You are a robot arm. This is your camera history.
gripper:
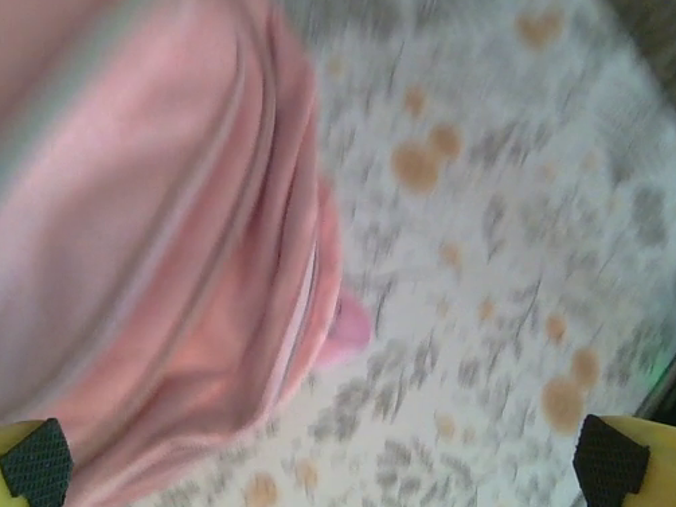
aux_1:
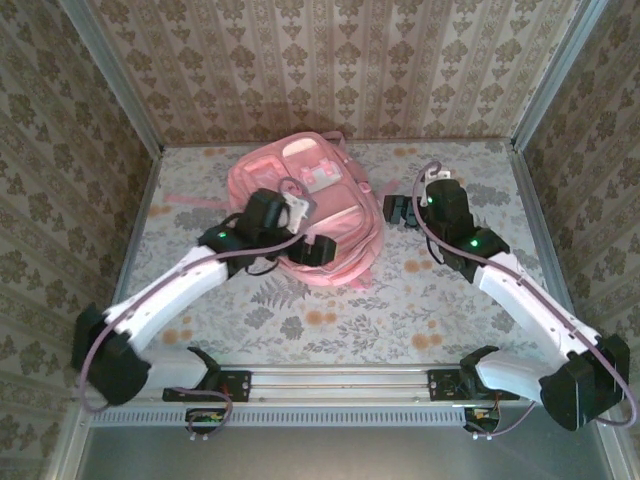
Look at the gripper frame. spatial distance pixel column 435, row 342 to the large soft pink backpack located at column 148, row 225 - 21.9 cm
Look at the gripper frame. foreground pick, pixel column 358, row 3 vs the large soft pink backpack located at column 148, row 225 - the large soft pink backpack located at column 148, row 225
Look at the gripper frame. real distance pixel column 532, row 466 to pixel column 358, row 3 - 35.6 cm
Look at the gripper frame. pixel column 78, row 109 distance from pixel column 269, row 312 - 10.5 cm
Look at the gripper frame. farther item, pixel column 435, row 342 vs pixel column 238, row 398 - pixel column 435, row 342
